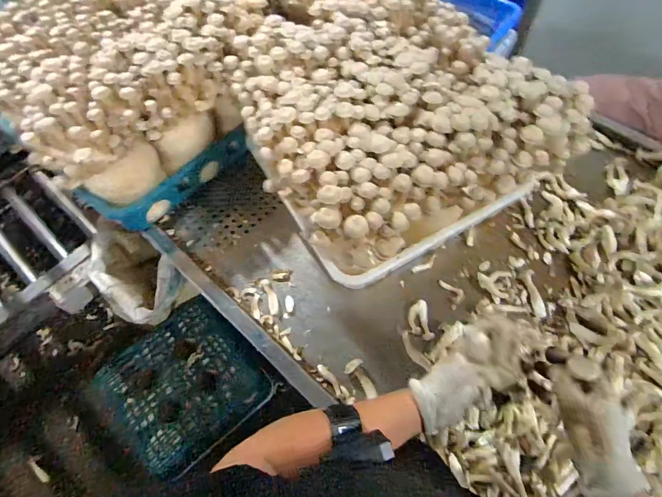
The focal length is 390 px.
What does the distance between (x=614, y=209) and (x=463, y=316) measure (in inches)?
15.86

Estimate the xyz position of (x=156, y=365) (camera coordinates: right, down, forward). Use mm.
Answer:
(-606, 407, 1352)

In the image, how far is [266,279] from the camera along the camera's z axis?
785mm

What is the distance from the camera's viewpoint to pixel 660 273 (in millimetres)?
699

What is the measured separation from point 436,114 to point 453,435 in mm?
492

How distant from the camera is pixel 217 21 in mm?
705

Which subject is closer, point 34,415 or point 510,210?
point 510,210

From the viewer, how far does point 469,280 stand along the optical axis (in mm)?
770

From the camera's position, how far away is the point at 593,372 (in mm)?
445

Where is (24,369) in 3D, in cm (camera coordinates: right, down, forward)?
(-126.6, 50.1, 161.0)

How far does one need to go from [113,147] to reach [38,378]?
4.949 feet

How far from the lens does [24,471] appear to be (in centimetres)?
155.4

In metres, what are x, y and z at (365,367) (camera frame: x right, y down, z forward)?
(0.063, 0.216, 0.706)

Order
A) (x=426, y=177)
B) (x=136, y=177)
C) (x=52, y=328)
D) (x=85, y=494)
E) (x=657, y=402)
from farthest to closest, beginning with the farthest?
(x=52, y=328)
(x=85, y=494)
(x=136, y=177)
(x=657, y=402)
(x=426, y=177)

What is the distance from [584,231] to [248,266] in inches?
27.05

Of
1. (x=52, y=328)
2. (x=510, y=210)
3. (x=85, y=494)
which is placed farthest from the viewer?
(x=52, y=328)

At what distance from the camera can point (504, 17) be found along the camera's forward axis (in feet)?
4.686

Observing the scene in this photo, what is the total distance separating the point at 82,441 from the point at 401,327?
1333mm

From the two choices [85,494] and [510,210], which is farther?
[85,494]

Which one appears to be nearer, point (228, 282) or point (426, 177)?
point (426, 177)

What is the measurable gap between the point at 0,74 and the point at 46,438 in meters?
1.559

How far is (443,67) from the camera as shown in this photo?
671mm

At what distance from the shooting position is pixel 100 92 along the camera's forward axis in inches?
23.93
